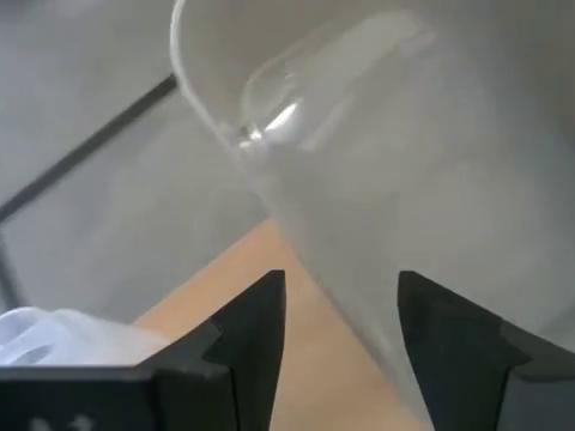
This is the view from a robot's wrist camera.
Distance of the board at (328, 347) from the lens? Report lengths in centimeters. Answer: The board at (328, 347) has a depth from the camera of 24cm.
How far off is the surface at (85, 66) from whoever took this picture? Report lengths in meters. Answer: Relative to the camera, the surface at (85, 66) sits at a depth of 1.37m.
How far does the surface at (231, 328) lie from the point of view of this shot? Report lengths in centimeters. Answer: Relative to the camera, the surface at (231, 328) sits at a depth of 7cm.
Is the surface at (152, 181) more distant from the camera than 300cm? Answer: no
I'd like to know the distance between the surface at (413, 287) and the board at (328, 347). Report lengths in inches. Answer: A straight line from the surface at (413, 287) to the board at (328, 347) would be 6in long.
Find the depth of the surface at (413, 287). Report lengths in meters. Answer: The distance between the lens and the surface at (413, 287) is 0.09m.
